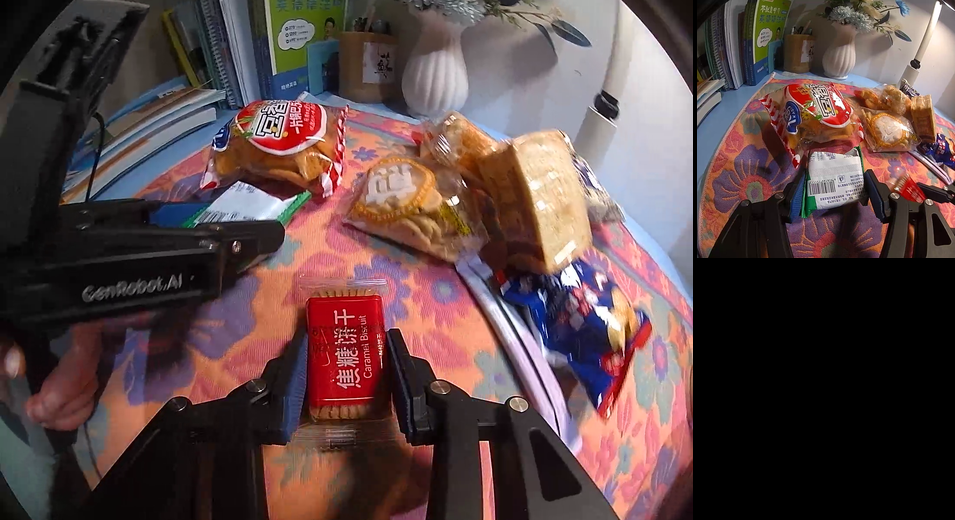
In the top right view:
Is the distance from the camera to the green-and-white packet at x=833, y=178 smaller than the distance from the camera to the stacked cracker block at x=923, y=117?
Yep.
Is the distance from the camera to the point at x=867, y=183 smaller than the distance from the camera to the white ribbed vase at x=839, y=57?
Yep.
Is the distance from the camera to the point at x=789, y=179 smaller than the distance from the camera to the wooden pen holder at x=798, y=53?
Yep.
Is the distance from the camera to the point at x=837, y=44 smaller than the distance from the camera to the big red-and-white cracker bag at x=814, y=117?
Nope.
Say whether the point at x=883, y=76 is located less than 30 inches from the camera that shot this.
Yep.
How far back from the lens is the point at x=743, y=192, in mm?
~92 millimeters.
